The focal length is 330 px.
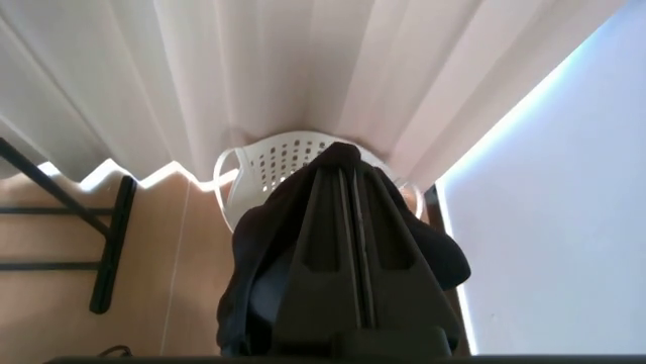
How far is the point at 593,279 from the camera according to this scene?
1.904 ft

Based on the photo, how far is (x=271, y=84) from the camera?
70.6cm

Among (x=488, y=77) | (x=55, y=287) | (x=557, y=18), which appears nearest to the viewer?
(x=557, y=18)

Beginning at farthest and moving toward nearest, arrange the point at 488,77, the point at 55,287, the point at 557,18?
the point at 55,287 → the point at 488,77 → the point at 557,18

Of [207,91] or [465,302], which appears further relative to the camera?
[465,302]

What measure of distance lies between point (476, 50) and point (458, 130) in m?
0.270

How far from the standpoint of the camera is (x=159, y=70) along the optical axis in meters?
0.674

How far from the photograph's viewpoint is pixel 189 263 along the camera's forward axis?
98.3 cm

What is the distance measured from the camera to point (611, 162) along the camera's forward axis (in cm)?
56.0

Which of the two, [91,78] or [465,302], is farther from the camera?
[465,302]

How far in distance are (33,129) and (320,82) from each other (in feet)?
2.379

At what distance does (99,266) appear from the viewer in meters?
0.925

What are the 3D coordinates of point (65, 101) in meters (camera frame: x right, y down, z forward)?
(-0.655, -0.207, 0.817)

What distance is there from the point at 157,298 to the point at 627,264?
1057 millimetres

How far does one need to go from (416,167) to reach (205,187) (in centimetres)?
70.2

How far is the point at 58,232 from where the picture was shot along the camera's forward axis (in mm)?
961

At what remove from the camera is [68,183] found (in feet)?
3.400

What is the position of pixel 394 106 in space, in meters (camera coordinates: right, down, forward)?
(0.170, -0.185, 0.791)

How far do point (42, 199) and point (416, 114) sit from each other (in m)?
1.137

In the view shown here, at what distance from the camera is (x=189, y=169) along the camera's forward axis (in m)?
1.049

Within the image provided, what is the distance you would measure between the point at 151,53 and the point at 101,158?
1.845ft

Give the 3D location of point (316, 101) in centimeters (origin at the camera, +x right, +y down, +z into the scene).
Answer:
(-1.7, -19.5, 78.4)

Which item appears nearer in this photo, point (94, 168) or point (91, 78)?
point (91, 78)
